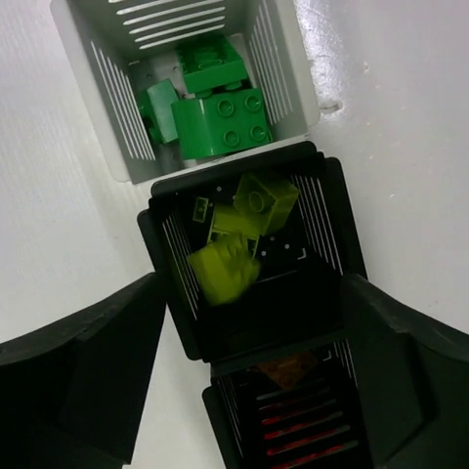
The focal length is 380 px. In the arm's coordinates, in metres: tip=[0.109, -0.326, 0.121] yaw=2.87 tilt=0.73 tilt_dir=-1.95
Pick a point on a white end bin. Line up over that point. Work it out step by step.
White end bin: at (119, 41)
Going straight down, the gripper lands at: (245, 244)
Offset right in the image ~ -0.062 m
Offset up in the image ~ 0.109 m
Image right, in the arm's axes = (cos(yaw), sin(yaw)) = (cos(2.87), sin(2.87)) = (-0.963, 0.268)
Image up, in the arm's axes = (-sin(yaw), cos(yaw)) = (-0.268, -0.963)
Move = offset right * image right + offset up * image up = -0.062 * (-0.963, 0.268) + 0.109 * (-0.268, -0.963) = (0.030, -0.122) m
Goal = tip + move = (0.109, -0.326) + (0.030, -0.122) = (0.139, -0.448) m
Length of the move = sqrt(0.030**2 + (-0.122)**2) = 0.126 m
Lined up before the move (within 0.02 m)? 0.126 >= 0.02, so no
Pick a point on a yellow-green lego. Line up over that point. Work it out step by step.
Yellow-green lego: at (267, 197)
Going straight down, the gripper lands at: (245, 244)
Offset right in the image ~ 0.014 m
Offset up in the image ~ 0.029 m
Image right, in the arm's axes = (cos(yaw), sin(yaw)) = (cos(2.87), sin(2.87)) = (-0.963, 0.268)
Image up, in the arm's axes = (-sin(yaw), cos(yaw)) = (-0.268, -0.963)
Move = offset right * image right + offset up * image up = 0.014 * (-0.963, 0.268) + 0.029 * (-0.268, -0.963) = (-0.021, -0.024) m
Goal = tip + move = (0.109, -0.326) + (-0.021, -0.024) = (0.088, -0.350) m
Length of the move = sqrt((-0.021)**2 + (-0.024)**2) = 0.032 m
Lined up before the move (within 0.02 m)? 0.032 >= 0.02, so no
